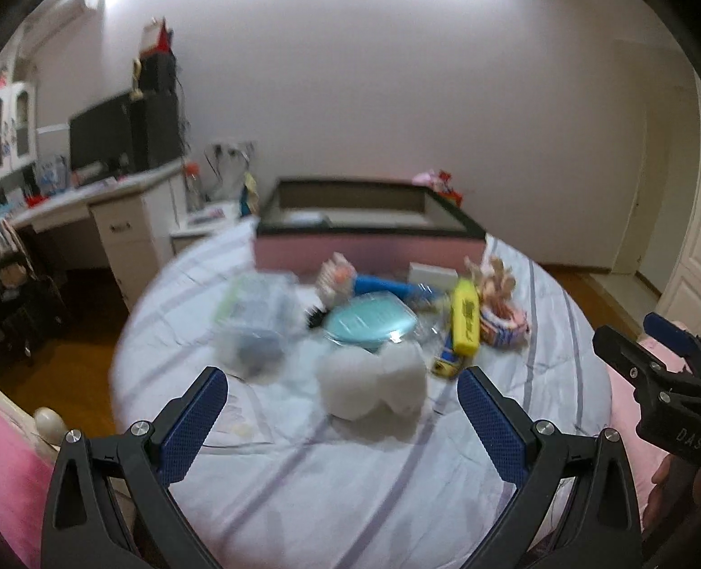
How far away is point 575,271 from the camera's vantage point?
1.972 meters

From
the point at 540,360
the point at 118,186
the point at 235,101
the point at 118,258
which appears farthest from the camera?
the point at 235,101

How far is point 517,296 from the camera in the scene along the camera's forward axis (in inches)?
11.42

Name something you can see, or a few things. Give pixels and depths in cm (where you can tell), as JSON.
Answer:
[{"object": "teal oval case", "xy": [369, 323], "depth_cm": 20.1}, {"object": "white desk", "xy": [99, 204]}, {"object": "white rounded toy", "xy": [374, 384], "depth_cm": 15.0}, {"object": "yellow marker", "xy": [465, 318], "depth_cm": 22.0}, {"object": "striped cloth", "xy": [347, 479], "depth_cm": 12.6}, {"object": "clear plastic box", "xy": [257, 316]}]

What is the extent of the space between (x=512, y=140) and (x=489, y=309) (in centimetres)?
167.4

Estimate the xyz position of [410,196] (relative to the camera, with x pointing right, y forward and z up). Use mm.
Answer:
(114, 497, 166)

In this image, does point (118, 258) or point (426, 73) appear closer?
point (118, 258)

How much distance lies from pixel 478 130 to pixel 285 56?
3.654 ft

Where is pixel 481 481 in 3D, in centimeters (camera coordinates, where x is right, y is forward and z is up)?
(7.9, 12.0, -11.6)

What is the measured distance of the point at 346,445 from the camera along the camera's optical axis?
0.144 metres

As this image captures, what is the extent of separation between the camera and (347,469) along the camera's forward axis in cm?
13.1

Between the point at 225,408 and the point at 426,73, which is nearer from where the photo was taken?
the point at 225,408

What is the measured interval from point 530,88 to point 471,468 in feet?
6.508

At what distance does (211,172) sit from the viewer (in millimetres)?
1239

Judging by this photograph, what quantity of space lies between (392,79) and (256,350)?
4.762ft

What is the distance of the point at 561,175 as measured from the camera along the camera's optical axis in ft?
4.850

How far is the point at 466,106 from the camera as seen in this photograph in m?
1.213

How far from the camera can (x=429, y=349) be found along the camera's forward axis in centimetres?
21.8
